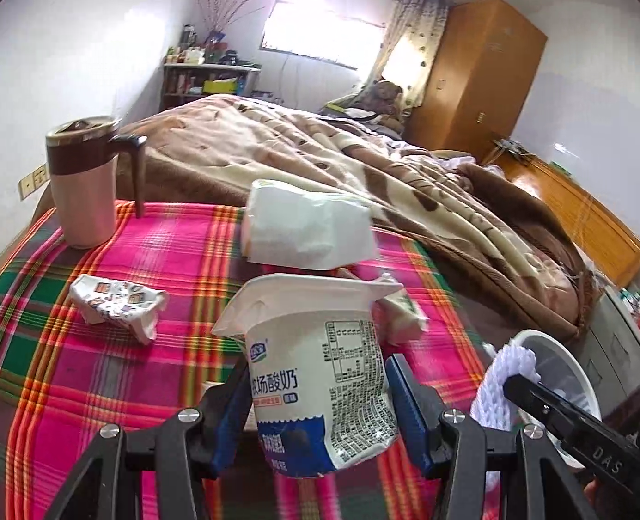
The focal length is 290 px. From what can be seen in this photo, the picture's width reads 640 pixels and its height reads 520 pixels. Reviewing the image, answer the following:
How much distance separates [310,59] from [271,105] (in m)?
1.137

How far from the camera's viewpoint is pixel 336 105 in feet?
7.163

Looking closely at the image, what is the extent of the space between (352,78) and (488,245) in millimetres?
2265

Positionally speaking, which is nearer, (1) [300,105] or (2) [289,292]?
(2) [289,292]

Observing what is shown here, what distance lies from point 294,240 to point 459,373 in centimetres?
21.8

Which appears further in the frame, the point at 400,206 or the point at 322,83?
the point at 322,83

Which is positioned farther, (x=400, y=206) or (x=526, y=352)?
(x=400, y=206)

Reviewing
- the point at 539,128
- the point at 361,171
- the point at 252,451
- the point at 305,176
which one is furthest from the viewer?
the point at 539,128

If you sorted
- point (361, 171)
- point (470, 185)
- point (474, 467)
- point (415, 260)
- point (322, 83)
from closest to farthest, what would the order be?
point (474, 467)
point (415, 260)
point (361, 171)
point (470, 185)
point (322, 83)

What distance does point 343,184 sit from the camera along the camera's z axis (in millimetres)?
698

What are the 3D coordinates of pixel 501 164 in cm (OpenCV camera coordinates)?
(131.7, -73.4, 169.6)

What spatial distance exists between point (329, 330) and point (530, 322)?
73.1cm

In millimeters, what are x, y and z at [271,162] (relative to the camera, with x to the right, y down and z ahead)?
(-123, -250, 692)

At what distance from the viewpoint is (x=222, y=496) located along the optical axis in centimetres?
12.1

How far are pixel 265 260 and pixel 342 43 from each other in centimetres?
263.1

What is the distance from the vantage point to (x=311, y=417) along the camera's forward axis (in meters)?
0.074

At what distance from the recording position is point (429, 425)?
0.067 m

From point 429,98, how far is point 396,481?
103.24 inches

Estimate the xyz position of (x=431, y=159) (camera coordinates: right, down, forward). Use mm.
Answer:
(488, -452, 1140)

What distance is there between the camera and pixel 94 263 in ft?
0.745

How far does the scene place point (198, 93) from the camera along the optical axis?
1.806 m

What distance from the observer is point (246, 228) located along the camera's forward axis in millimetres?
291

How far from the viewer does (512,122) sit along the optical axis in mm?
1676
